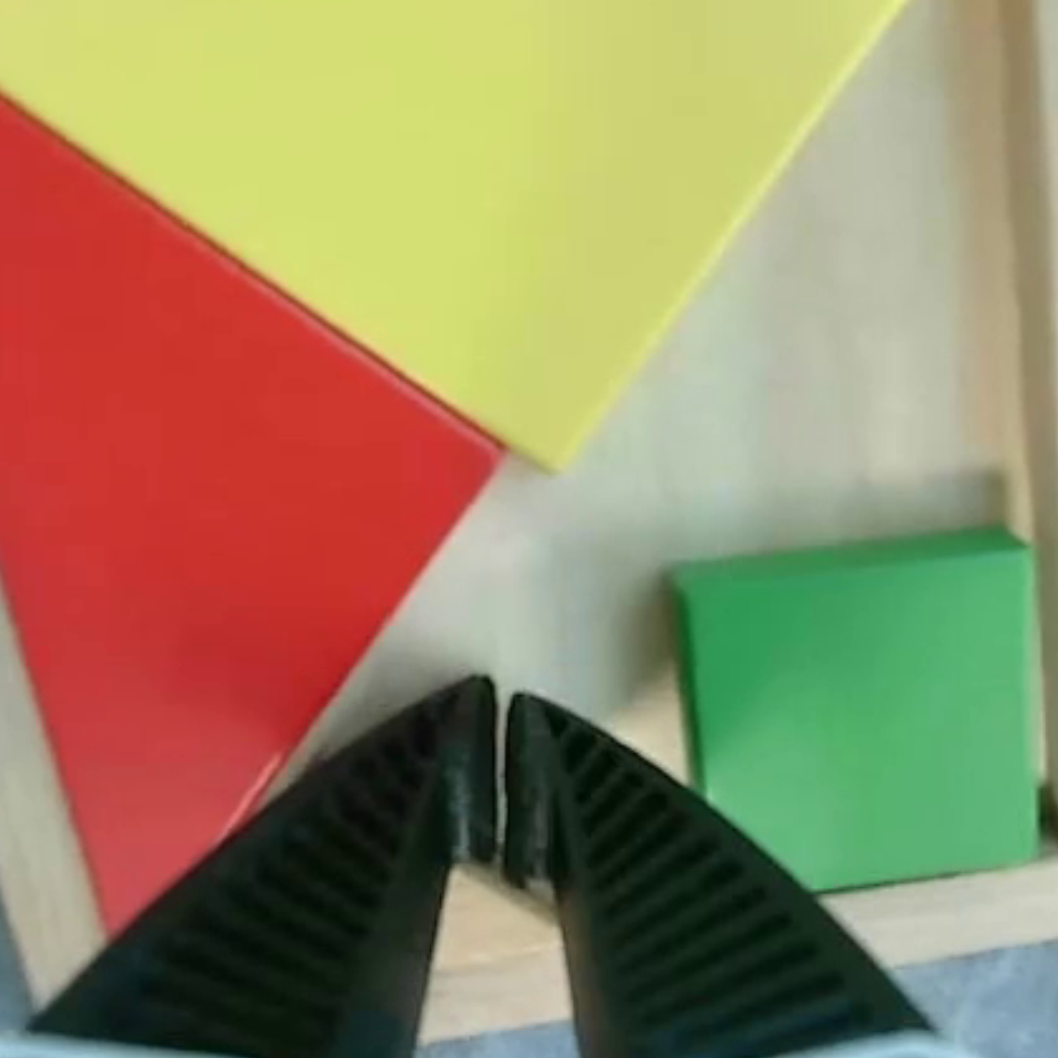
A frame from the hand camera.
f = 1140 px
1 in of clearance, enough for the green square?
a) No b) Yes
a
Find the depth of the yellow triangle. Answer in inches. No need to be exact.
4 in
